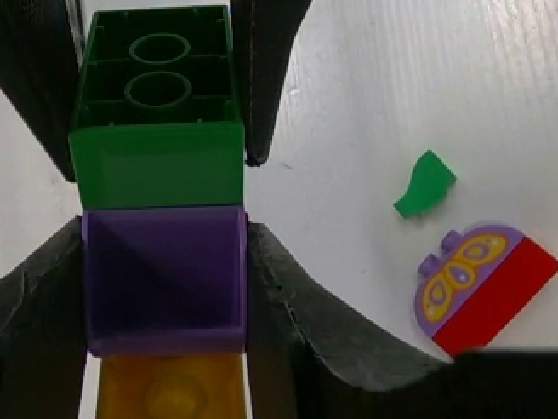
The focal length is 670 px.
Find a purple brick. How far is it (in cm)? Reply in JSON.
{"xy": [165, 269], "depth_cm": 13.2}
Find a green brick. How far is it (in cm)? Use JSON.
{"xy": [157, 128], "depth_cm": 12.0}
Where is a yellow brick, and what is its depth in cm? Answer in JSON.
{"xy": [172, 411], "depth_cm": 13.9}
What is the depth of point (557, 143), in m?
0.317
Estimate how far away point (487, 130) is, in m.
0.328
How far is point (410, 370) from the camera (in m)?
0.069
